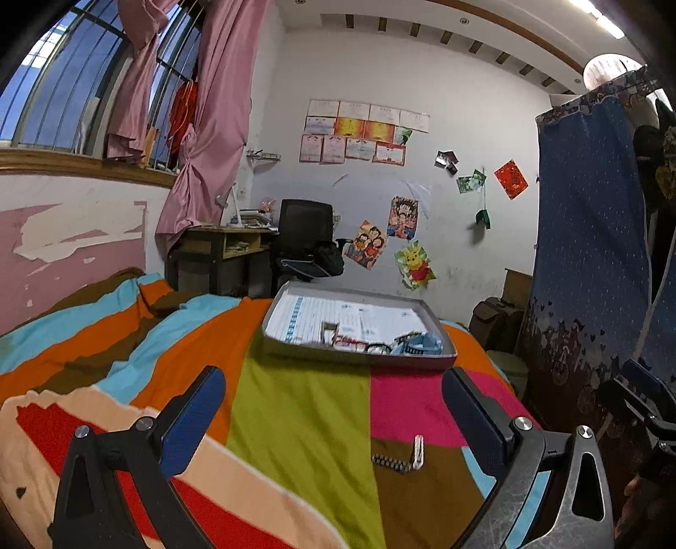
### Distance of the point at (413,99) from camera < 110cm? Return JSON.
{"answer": false}

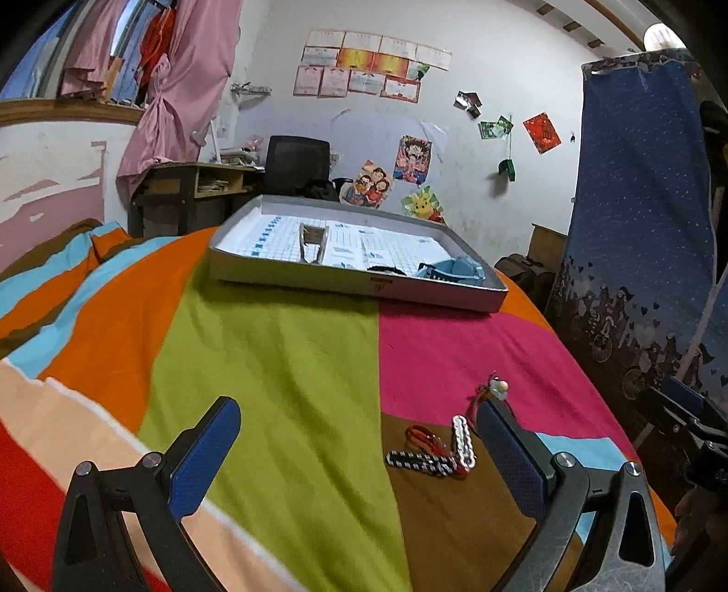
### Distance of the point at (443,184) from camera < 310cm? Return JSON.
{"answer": true}

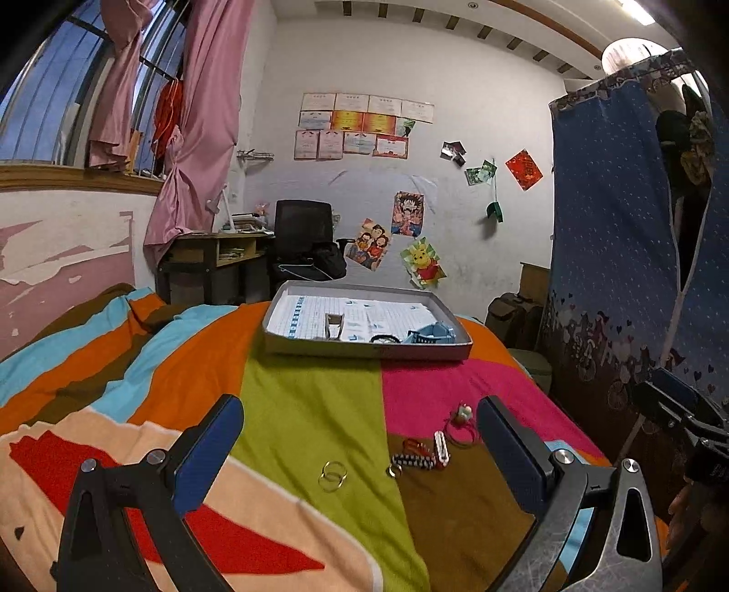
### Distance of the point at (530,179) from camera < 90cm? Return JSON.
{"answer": false}

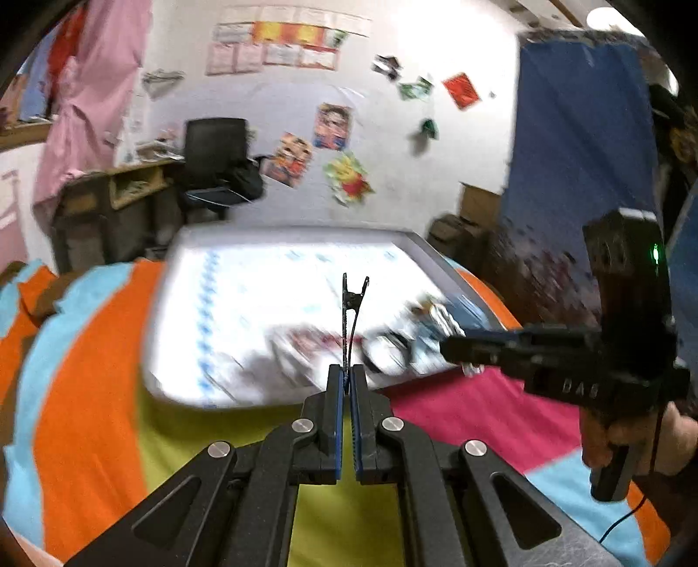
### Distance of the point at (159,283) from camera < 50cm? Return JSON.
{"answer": true}

